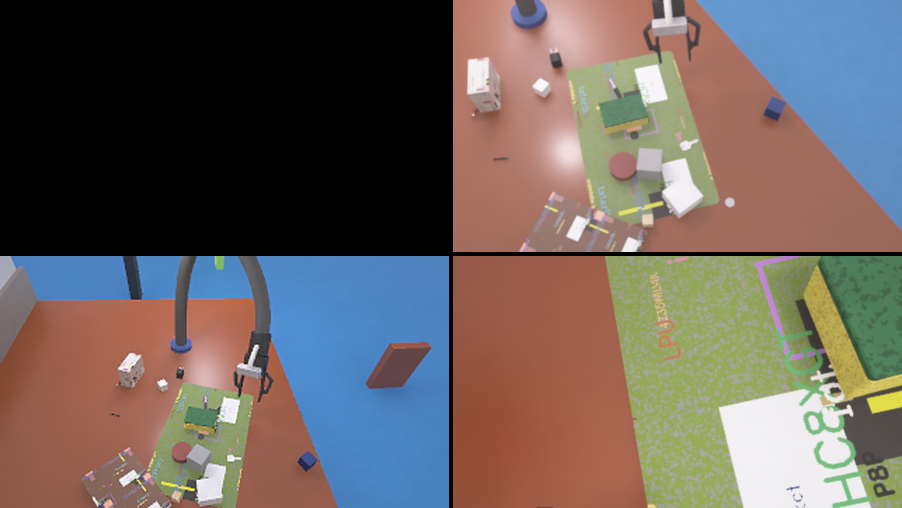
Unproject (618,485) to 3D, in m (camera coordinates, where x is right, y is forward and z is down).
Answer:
(-0.030, 0.186, 0.053)

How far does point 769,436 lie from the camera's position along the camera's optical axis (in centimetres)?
18.6

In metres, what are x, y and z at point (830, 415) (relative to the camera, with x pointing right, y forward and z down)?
(0.078, 0.187, 0.017)

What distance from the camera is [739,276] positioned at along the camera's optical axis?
21.5 centimetres

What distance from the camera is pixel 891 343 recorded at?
0.521 ft

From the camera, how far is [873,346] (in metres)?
0.159

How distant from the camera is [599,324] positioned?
0.215 meters

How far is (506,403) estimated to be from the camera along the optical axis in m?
0.205

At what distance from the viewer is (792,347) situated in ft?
0.653

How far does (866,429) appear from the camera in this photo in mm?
183

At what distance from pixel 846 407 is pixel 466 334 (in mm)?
221

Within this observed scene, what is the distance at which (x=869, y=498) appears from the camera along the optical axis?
174 millimetres

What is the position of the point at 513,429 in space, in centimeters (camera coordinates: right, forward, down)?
(-9.1, 20.0, 2.6)
